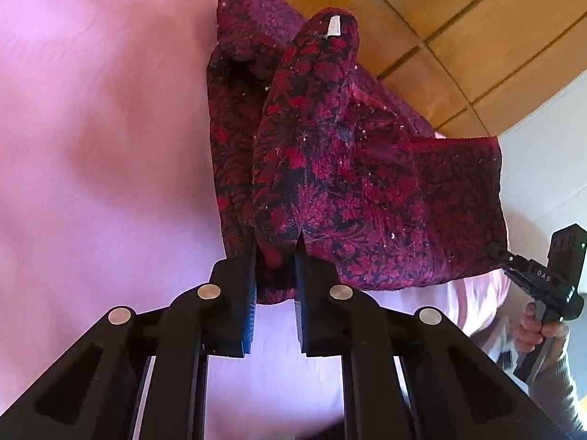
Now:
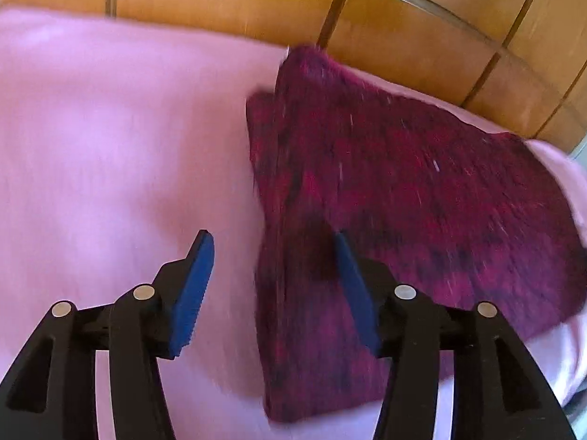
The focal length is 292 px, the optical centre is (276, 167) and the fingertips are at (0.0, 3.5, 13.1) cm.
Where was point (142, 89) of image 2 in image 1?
out of view
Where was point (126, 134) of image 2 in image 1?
[87, 26]
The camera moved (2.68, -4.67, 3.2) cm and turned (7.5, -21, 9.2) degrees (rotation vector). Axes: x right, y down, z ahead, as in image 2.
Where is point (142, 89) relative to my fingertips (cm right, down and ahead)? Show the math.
Same point in image 1: out of view, so can't triangulate
Depth ≈ 26.9 cm
Right of the camera ≈ -13.8 cm
Down from the camera ≈ -7.9 cm
Offset = (right, down, depth) - fingertips = (-13.8, -7.9, 26.9) - (0.0, 3.5, 13.1) = (-13.8, -11.4, 13.8) cm
Between the fingers? no
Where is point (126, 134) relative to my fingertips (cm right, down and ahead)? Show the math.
Same point in image 1: (87, 26)
Lens distortion: too large to triangulate
Depth ≈ 22.2 cm
Right of the camera ≈ -12.7 cm
Down from the camera ≈ -2.7 cm
Offset = (right, down, depth) - fingertips = (-12.7, -2.7, 22.2) - (0.0, 3.5, 13.1) = (-12.7, -6.2, 9.1) cm
Between the fingers? no
